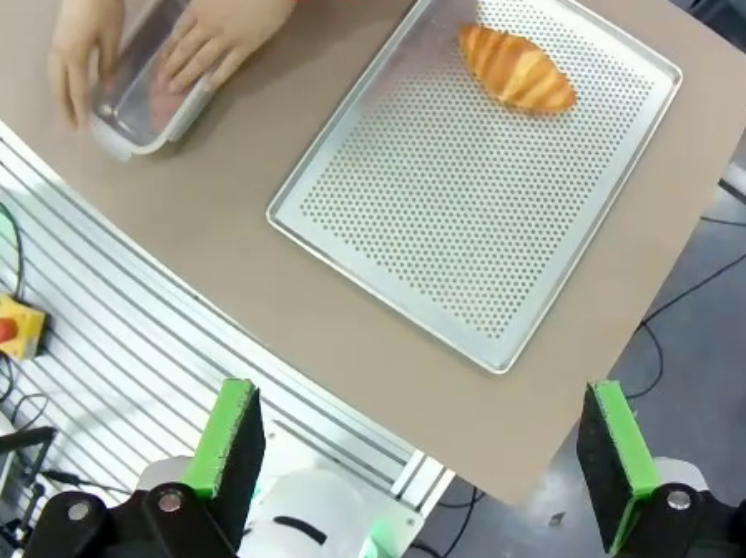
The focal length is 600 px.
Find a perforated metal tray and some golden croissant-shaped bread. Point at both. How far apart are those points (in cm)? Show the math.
Perforated metal tray: pixel (439, 213), depth ≈ 63.9 cm
Golden croissant-shaped bread: pixel (515, 68), depth ≈ 61.2 cm
Offset across the image ≈ 17.1 cm
Depth offset = 63.9 - 61.2 = 2.7 cm
Distance = √(offset across the image² + depth offset²) = √(17.1² + 2.7²) = 17.3 cm
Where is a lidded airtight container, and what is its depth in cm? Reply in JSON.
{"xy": [150, 87], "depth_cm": 64.5}
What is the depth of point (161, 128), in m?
0.63
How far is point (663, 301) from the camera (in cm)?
152.2
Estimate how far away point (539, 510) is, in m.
1.46
